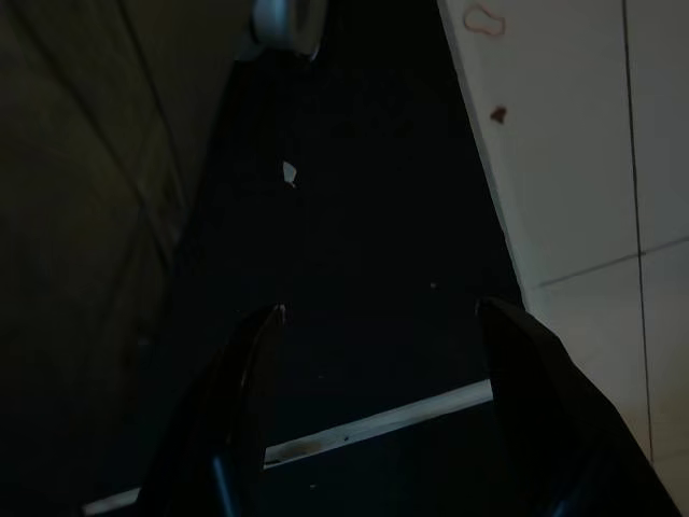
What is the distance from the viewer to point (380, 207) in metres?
0.565

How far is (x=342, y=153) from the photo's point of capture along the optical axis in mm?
545

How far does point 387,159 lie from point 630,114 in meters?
0.304

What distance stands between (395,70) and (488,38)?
0.364 ft

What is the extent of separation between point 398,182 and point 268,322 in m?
0.477

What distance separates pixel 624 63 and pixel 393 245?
347mm

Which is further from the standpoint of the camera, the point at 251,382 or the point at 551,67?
the point at 551,67

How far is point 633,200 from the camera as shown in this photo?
57.6 cm

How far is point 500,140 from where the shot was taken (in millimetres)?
540

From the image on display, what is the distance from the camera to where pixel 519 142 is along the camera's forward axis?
21.40 inches

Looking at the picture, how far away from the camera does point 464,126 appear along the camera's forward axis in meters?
0.533

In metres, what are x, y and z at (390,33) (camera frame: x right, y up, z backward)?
(0.052, 0.249, -0.493)

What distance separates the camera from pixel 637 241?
1.959ft

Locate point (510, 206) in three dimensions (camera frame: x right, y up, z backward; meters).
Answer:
(0.217, 0.062, -0.568)

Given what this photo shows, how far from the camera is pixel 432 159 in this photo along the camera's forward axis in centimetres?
54.5

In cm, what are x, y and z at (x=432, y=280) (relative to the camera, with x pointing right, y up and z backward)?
(11.7, -3.6, -58.3)

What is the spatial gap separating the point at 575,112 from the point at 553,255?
0.188 metres

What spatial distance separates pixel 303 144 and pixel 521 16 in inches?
11.43

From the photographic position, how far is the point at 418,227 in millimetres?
570

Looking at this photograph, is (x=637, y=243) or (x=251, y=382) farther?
(x=637, y=243)
